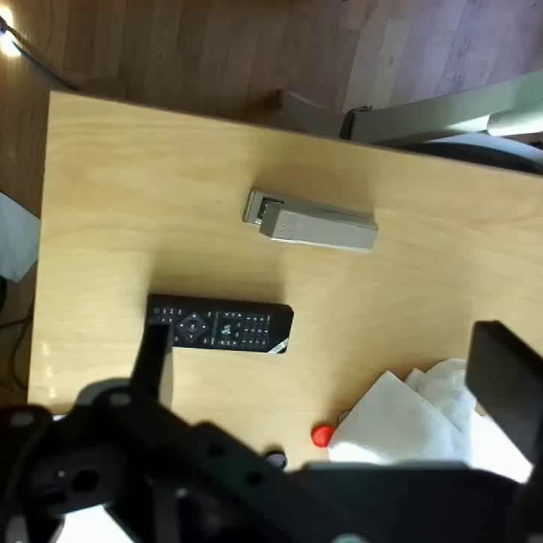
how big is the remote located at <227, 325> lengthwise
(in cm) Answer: 15.5 cm
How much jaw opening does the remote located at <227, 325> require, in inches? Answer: 2.2 in
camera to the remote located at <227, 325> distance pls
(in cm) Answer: 58.7 cm
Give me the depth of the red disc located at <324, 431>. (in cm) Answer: 68.6 cm
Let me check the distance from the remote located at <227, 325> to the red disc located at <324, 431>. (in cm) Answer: 21.0 cm
